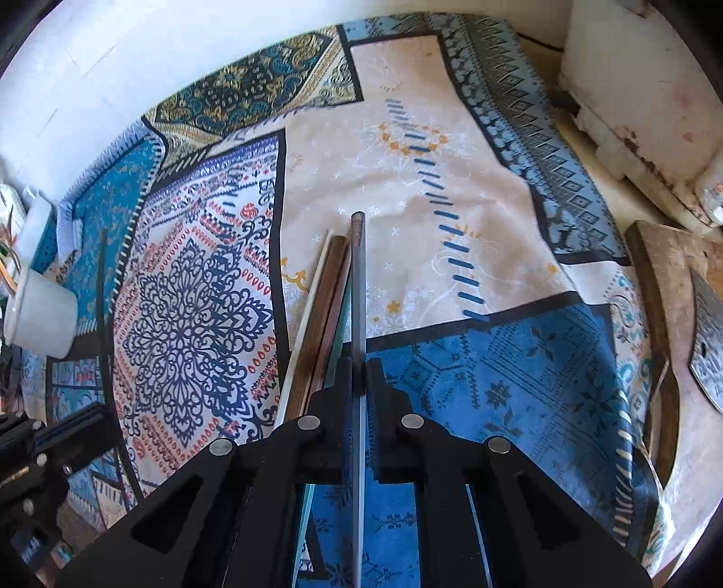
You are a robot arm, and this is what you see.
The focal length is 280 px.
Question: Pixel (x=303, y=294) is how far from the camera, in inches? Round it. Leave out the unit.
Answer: 6

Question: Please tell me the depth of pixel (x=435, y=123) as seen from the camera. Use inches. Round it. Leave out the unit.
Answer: 7

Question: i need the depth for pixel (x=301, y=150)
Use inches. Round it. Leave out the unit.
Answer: 8

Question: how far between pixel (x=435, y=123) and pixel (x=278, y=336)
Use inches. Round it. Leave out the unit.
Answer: 8

